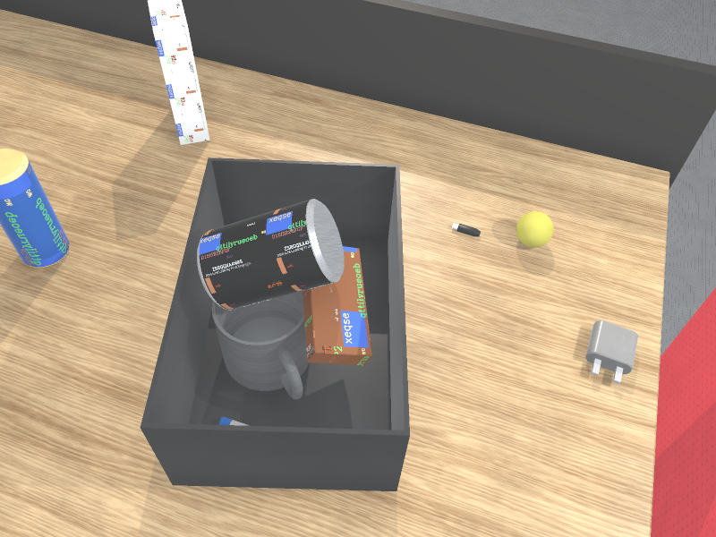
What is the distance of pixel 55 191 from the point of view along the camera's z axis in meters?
0.777

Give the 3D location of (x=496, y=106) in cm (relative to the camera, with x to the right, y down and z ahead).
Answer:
(19.1, -22.3, 85.4)

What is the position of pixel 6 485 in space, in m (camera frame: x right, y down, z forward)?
(-0.310, 0.192, 0.547)

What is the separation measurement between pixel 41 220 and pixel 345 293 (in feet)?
1.124

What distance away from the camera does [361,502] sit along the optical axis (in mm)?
547

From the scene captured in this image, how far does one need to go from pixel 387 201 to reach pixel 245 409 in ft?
0.879

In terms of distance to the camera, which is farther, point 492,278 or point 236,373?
point 492,278

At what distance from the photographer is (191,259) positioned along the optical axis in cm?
57.4

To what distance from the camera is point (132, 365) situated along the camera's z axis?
625 mm

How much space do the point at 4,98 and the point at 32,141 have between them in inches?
4.62

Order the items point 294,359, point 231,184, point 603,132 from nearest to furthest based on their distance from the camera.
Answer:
point 294,359 → point 231,184 → point 603,132

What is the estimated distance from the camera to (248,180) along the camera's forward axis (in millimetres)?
665

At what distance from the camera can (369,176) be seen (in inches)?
25.92

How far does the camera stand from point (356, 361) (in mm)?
548

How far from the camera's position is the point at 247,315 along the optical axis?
2.116 feet

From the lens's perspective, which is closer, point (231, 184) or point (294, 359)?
point (294, 359)

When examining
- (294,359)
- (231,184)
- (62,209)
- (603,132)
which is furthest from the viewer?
(603,132)

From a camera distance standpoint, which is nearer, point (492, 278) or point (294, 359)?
point (294, 359)

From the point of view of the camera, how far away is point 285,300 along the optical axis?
630 mm

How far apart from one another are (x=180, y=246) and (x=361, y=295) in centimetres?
26.7

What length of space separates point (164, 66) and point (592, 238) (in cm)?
55.8

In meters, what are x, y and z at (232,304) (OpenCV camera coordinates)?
(-0.109, 0.031, 0.538)

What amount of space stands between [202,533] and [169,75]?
524 millimetres
